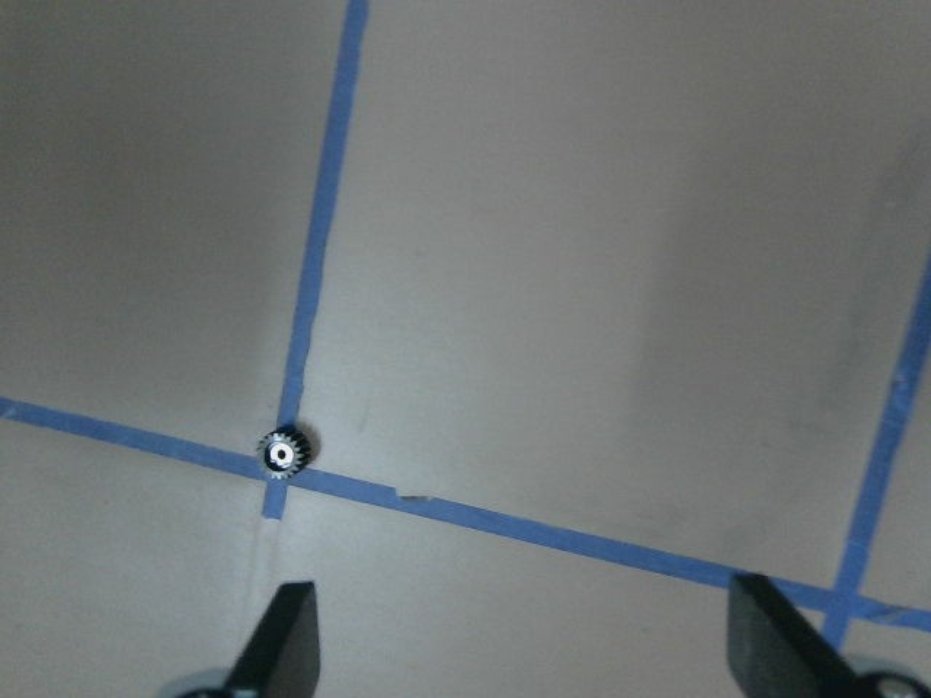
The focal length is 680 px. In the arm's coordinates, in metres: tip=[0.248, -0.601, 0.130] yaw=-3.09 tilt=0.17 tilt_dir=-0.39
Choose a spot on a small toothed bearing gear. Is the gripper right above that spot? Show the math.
Small toothed bearing gear: at (282, 447)
Where the gripper would land: (544, 471)
Error right in the image ≈ -0.116 m
Error up in the image ≈ 0.011 m
Image right, in the arm's axes = (cos(yaw), sin(yaw)) = (cos(-3.09), sin(-3.09)) = (-0.999, -0.052)
Image up, in the arm's axes = (-sin(yaw), cos(yaw)) = (0.052, -0.999)
Move = error right × image right + error up × image up = -0.116 × (-0.999, -0.052) + 0.011 × (0.052, -0.999) = (0.116, -0.005) m
Goal = tip + move = (0.248, -0.601) + (0.116, -0.005) = (0.364, -0.606) m
Distance to move = √(0.116² + (-0.005)²) = 0.116 m
Lined up (within 0.02 m)? 0.116 ≥ 0.02, so no
